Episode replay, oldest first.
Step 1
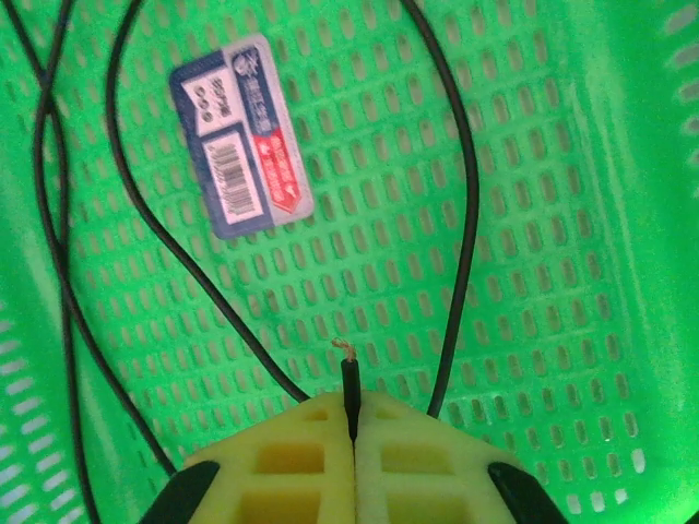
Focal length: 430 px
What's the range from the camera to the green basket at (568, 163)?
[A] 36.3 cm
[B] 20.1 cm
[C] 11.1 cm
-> C
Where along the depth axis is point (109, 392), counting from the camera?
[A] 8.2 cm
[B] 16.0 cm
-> B
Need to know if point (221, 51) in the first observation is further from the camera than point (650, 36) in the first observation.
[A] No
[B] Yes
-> B
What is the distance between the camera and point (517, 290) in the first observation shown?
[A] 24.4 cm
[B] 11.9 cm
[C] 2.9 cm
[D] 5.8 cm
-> B
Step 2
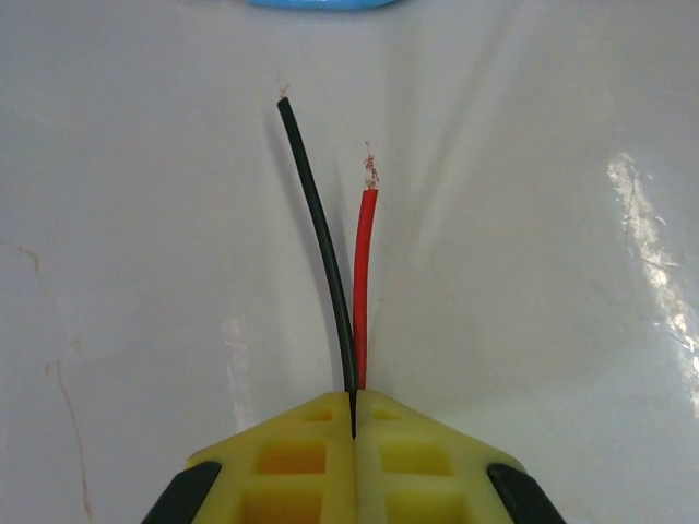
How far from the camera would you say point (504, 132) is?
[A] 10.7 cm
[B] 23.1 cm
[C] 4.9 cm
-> A
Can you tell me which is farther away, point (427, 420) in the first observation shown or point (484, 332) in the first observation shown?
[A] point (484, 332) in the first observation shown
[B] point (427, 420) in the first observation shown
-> A
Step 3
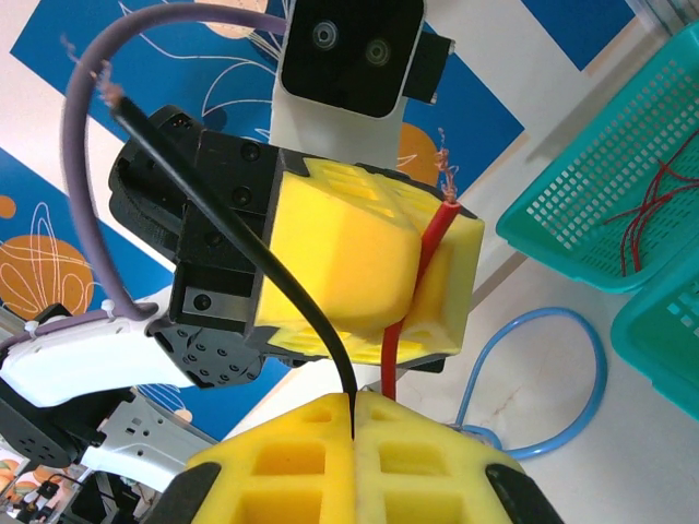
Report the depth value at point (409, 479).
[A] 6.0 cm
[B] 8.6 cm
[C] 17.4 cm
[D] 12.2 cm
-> A
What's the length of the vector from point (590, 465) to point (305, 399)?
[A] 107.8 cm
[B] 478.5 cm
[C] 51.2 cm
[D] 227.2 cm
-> C
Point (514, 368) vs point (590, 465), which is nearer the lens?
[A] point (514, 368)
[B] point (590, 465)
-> B
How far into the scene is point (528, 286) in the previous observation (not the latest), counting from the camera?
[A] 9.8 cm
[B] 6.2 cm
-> A
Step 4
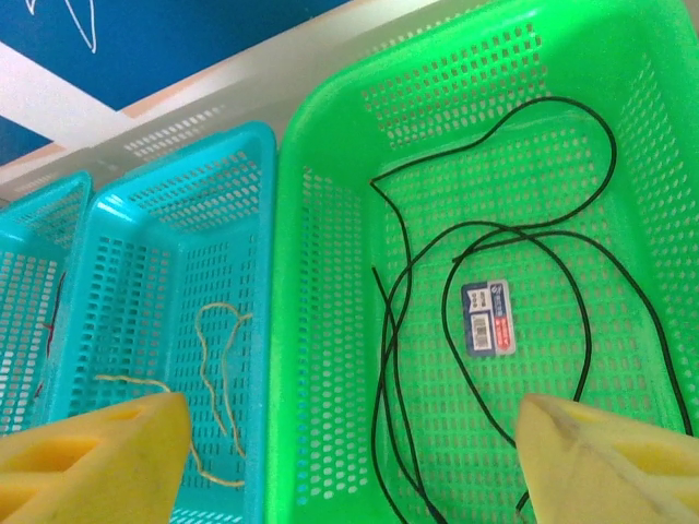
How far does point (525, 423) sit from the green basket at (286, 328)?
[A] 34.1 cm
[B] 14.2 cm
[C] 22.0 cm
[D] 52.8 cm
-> C
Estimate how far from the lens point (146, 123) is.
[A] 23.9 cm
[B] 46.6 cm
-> B
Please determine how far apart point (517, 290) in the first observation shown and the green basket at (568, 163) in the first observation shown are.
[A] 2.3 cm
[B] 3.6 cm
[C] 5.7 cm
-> B
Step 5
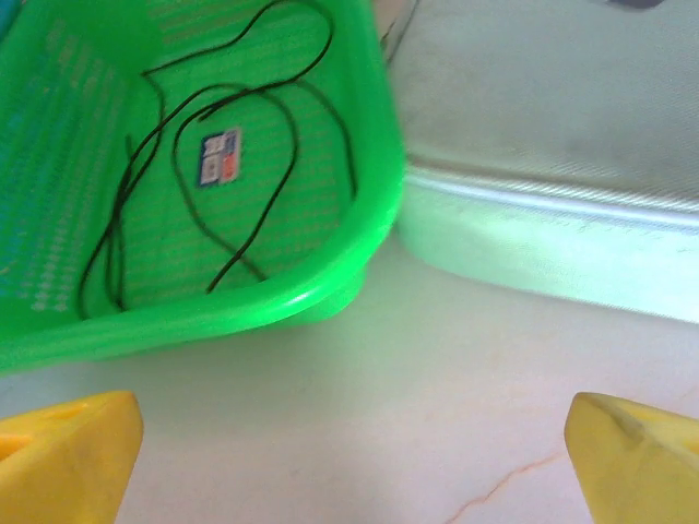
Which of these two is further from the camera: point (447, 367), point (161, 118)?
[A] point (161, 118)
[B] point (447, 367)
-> A
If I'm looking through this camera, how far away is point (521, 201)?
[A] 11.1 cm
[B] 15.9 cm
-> B
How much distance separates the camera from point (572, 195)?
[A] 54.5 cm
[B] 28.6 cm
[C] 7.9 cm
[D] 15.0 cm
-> D
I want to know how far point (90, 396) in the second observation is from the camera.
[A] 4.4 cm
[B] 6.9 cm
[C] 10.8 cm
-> C
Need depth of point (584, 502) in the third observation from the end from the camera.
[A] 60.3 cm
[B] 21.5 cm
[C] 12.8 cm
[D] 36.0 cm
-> D
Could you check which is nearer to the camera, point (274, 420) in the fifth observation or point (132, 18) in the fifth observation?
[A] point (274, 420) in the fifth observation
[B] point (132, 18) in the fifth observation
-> A
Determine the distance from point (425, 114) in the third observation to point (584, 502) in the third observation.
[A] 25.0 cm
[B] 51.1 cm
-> B
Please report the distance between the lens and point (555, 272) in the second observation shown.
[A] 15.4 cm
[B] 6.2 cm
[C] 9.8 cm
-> C
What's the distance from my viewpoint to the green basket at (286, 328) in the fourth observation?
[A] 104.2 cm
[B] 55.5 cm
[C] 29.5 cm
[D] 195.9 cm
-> C
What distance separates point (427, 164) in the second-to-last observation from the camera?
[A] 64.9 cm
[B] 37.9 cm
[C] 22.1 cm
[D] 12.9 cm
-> B
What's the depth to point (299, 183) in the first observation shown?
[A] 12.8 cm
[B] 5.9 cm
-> A
